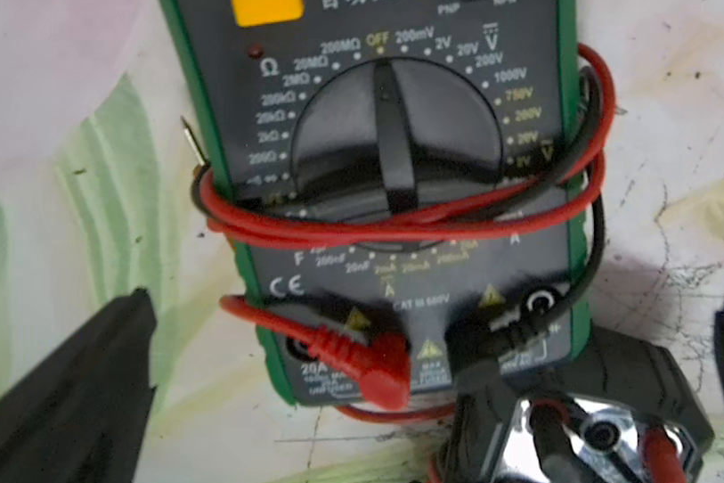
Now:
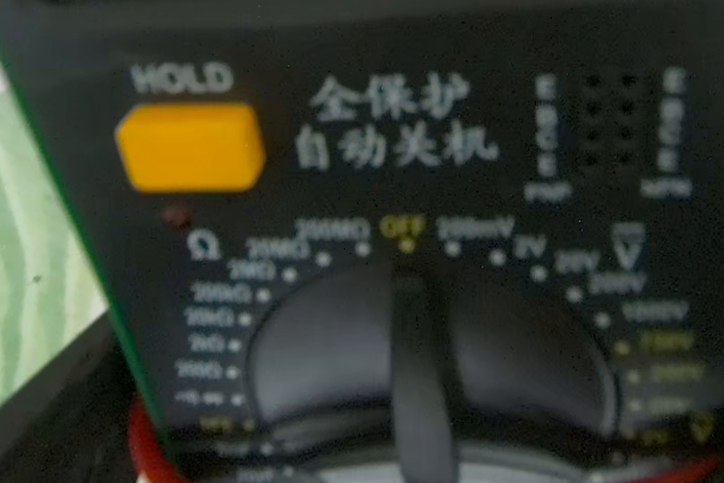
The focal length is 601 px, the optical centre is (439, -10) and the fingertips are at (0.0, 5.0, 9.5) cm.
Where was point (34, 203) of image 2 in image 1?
[132, 178]
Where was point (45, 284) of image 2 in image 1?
[145, 243]
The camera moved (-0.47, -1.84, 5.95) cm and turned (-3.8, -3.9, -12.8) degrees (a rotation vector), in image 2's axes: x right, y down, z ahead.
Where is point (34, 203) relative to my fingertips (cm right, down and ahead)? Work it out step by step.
Same point in image 1: (132, 178)
Lens distortion: small
Corrected for the turn = (132, 178) rotated by (3.8, 3.9, 12.8) degrees = (158, 66)
Shift in y = 66 - 203 = -137 px
Pixels from centre = 66 - (-10) = 76 px
Depth = (focal length * move down - pixels from centre * move ahead) / shift = (601 * (-1.84) - 76 * 5.95) / (-137) = (-1105.84 - 452.2) / (-137) = -1558.04 / (-137) = 11.4 cm
Right of the camera ≈ -7.7 cm
Down from the camera ≈ 3.8 cm
Offset = (right, down, depth) - fingertips = (-7.7, 3.8, 11.4) - (0.0, 5.0, 9.5) = (-7.7, -1.2, 1.9) cm
Is that point where the fingertips would close? no
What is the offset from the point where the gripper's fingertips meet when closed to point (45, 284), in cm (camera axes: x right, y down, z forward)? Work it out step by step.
Same point in image 1: (145, 243)
Lens distortion: small
Corrected for the turn = (145, 243) rotated by (3.8, 3.9, 12.8) degrees = (158, 128)
Shift in y = 128 - 284 = -156 px
Pixels from centre = 128 - (-10) = 138 px
Depth = (focal length * move down - pixels from centre * move ahead) / shift = (601 * (-1.84) - 138 * 5.95) / (-156) = (-1105.84 - 821.1) / (-156) = -1926.94 / (-156) = 12.4 cm
Right of the camera ≈ -8.1 cm
Down from the camera ≈ 5.7 cm
Offset = (right, down, depth) - fingertips = (-8.1, 5.7, 12.4) - (0.0, 5.0, 9.5) = (-8.1, 0.7, 2.9) cm
Is that point where the fingertips would close? no
